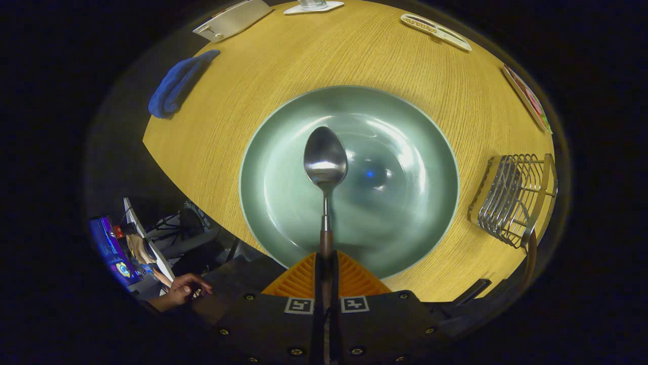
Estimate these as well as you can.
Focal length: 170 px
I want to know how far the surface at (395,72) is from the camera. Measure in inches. 5.4 in or so.
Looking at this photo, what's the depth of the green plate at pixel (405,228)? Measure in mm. The camera is 148 mm from the green plate at pixel (405,228).
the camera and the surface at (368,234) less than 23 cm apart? Yes
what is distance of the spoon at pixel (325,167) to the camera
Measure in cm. 14.4 cm, roughly.
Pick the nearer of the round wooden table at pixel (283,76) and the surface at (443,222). It's the surface at (443,222).
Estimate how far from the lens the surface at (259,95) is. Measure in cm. Close to 16.6 cm.
